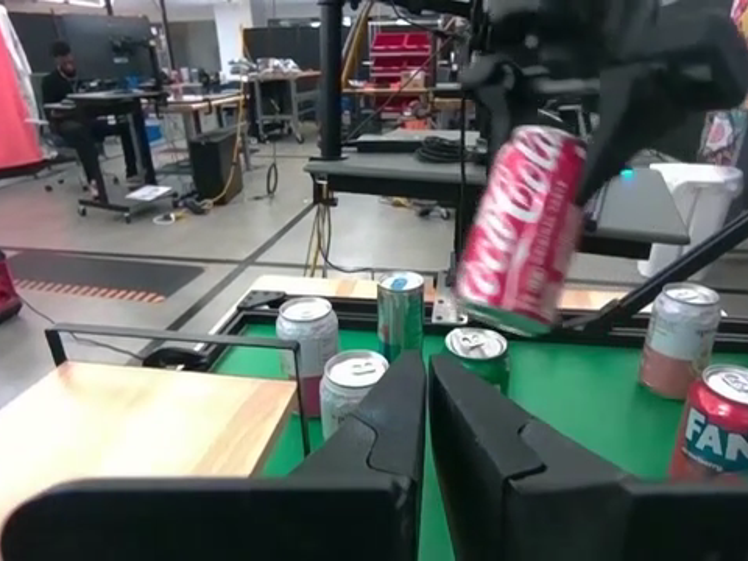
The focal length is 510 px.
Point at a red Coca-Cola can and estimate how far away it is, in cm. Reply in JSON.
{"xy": [522, 239], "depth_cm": 30.1}
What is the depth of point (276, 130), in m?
5.672
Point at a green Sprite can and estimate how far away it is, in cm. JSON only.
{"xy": [477, 345], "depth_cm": 45.4}
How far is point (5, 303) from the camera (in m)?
2.485
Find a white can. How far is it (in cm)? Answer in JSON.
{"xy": [356, 368], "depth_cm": 43.0}
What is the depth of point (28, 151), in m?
4.683
